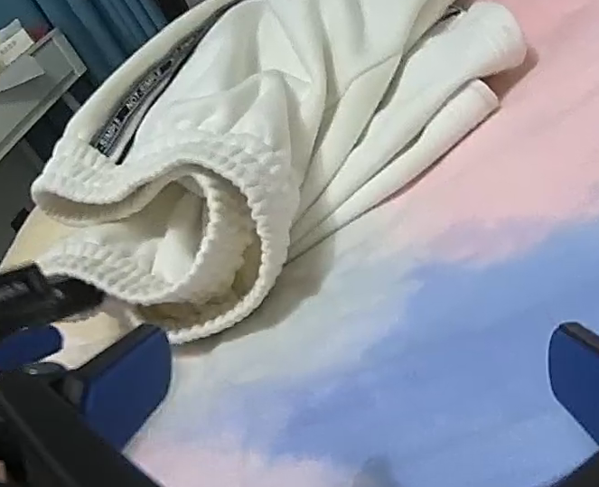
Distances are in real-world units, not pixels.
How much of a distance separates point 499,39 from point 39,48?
68.67 inches

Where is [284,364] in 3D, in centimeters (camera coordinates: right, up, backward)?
(-0.8, -6.1, -33.9)

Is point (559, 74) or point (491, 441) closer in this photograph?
point (491, 441)

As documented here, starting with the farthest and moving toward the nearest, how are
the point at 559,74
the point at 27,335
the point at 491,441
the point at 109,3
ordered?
the point at 109,3
the point at 559,74
the point at 27,335
the point at 491,441

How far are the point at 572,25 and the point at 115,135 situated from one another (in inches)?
12.41

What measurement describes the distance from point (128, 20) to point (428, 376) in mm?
1898

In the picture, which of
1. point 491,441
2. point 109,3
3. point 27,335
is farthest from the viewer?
point 109,3

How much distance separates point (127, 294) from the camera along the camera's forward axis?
37.6cm

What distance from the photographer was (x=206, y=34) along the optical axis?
0.495m

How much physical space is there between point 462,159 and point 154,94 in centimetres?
21.8

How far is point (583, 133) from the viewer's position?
33.3 centimetres

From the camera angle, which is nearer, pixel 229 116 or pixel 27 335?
pixel 27 335

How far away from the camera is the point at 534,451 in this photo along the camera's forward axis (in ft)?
0.708

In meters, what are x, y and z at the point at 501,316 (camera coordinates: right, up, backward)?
(0.085, -0.032, -0.277)

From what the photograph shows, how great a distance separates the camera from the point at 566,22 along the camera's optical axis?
0.425m

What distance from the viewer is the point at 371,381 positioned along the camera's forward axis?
0.294 meters

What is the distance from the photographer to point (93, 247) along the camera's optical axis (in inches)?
15.37

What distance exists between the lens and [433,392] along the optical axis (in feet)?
0.876

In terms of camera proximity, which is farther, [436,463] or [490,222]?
[490,222]

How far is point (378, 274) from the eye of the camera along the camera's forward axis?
351 mm

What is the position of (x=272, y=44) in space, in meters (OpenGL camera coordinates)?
(-0.020, 0.138, -0.457)

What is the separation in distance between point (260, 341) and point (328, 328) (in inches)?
1.71

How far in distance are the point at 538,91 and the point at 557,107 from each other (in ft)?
0.094
